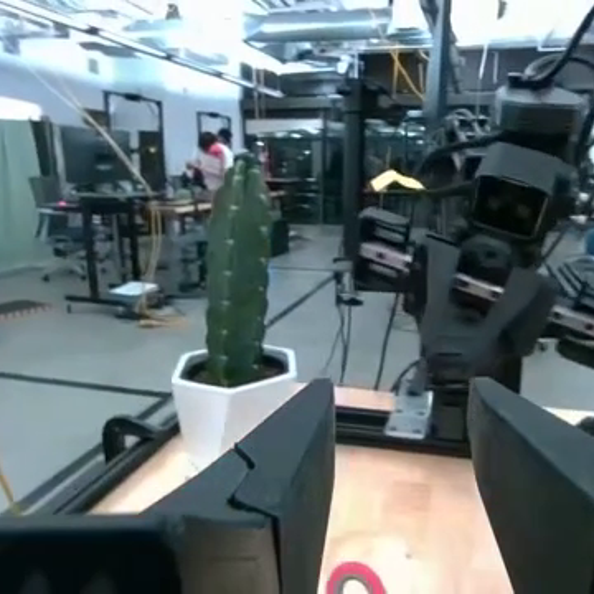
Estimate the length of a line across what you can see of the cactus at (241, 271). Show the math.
True span ≈ 6.7 cm
Edges: (206, 270), (267, 273)
Span in pixels = sqrt((267 - 206)^2 + (273 - 270)^2) = 61 px
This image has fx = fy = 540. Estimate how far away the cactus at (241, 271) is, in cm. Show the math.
Depth = focal length * true span / span in pixels = 540 * 6.7 / 61 = 59.3 cm
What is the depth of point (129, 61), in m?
5.409
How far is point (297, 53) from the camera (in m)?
5.525
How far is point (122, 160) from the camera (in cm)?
466.4
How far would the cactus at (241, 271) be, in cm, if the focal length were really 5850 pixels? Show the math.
Depth = focal length * true span / span in pixels = 5850 * 6.7 / 61 = 642.5 cm
